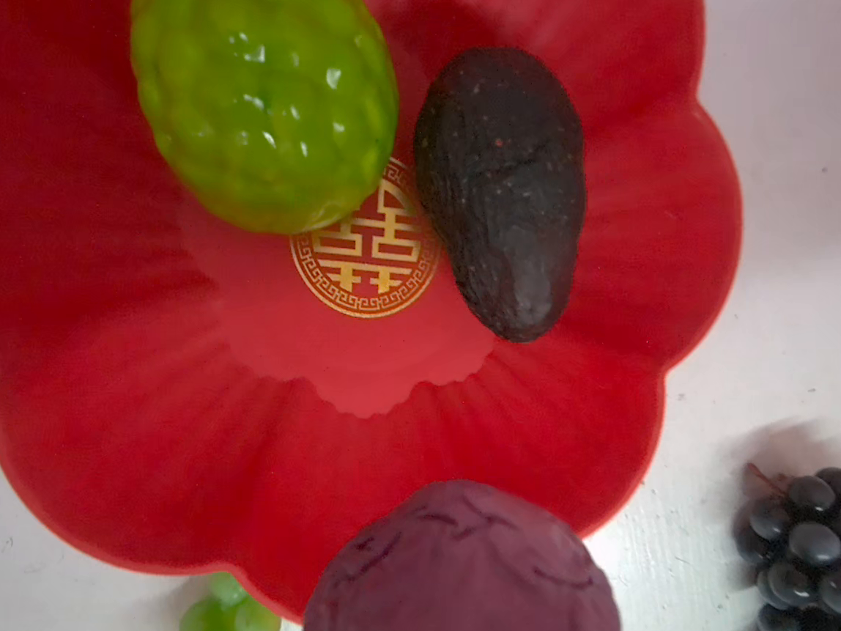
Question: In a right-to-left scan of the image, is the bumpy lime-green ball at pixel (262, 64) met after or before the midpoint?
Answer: after

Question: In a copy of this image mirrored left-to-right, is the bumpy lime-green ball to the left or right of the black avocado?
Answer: right

